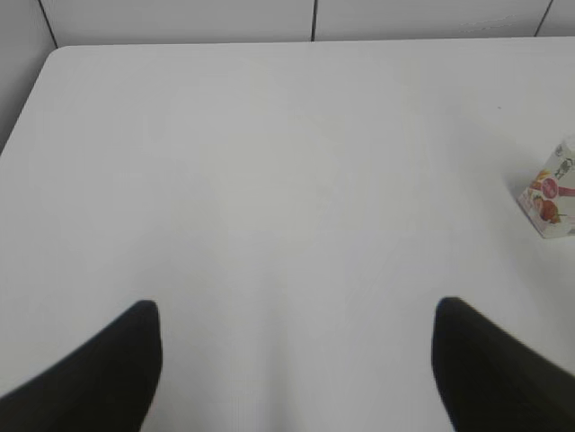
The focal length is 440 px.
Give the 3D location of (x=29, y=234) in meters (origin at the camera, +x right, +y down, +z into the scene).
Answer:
(-0.250, 0.032, 0.432)

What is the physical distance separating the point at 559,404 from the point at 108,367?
82 mm

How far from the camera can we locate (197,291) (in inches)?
15.57

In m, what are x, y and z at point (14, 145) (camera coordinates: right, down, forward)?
(-0.318, -0.065, 0.521)

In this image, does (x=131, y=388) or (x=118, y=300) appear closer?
(x=131, y=388)

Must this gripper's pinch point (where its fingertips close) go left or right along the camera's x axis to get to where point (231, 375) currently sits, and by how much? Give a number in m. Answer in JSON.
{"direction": "left", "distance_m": 0.047}

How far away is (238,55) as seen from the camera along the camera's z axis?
675 millimetres

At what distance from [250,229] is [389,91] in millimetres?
309

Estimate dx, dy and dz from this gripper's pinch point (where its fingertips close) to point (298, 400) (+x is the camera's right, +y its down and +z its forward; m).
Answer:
(0.006, 0.114, 0.216)

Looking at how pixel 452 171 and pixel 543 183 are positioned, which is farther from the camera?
pixel 452 171

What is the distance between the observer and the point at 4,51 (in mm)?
578

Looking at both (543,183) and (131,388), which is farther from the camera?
(543,183)

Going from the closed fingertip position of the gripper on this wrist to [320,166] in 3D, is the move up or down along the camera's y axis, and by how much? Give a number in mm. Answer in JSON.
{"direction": "up", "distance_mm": 75}

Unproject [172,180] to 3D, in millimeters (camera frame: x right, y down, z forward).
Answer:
(-128, -23, 489)

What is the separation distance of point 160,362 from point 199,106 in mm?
501

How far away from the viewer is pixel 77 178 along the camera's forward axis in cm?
48.7

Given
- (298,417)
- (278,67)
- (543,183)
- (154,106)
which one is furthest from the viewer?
(278,67)

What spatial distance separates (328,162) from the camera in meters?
0.517

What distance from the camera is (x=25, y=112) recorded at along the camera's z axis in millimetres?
564

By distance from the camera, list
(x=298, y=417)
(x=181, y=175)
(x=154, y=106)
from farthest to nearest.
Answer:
(x=154, y=106) → (x=181, y=175) → (x=298, y=417)

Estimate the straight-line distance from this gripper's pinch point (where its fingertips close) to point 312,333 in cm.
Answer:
26.4

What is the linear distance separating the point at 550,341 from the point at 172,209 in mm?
368

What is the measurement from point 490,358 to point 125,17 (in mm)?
725

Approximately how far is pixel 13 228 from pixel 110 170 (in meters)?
0.110

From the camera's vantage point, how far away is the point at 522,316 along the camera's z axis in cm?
38.9

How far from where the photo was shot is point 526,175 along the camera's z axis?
50.9 centimetres

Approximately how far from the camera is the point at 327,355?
360 millimetres
